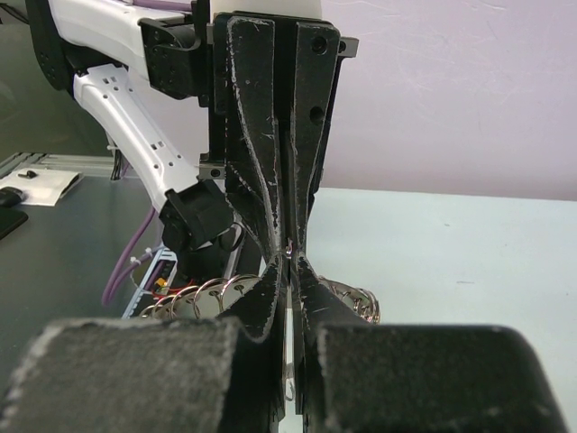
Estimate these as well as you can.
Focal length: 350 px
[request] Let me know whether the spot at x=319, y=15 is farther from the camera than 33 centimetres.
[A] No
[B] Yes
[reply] [A] No
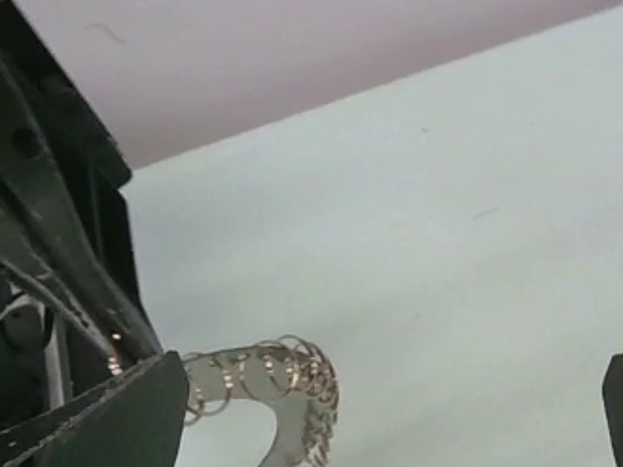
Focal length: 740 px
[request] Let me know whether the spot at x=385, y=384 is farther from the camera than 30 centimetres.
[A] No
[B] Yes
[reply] [B] Yes
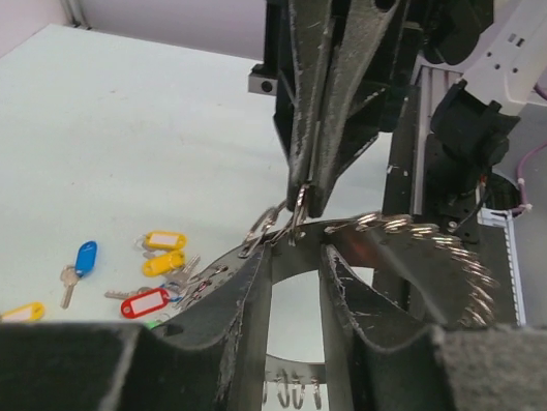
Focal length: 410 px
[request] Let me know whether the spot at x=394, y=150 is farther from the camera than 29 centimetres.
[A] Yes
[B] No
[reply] [A] Yes
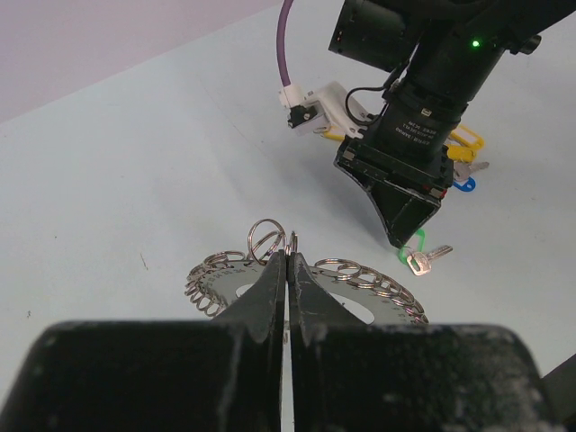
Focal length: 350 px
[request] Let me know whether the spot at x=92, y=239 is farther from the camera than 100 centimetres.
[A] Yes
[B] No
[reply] [B] No
